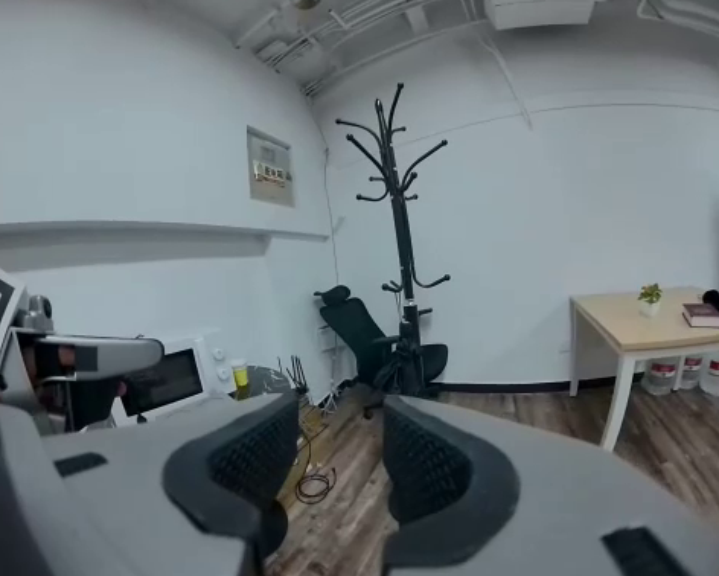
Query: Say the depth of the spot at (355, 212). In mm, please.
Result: Depth: 1997 mm.
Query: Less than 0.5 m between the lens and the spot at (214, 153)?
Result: No.
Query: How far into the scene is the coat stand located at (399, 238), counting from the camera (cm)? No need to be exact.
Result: I'd say 77 cm.
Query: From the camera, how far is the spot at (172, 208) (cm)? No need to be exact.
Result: Its depth is about 90 cm.
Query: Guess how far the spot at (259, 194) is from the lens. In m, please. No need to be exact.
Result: Its depth is about 1.40 m.
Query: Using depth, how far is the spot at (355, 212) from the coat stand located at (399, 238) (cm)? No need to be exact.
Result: Around 134 cm, point to point.
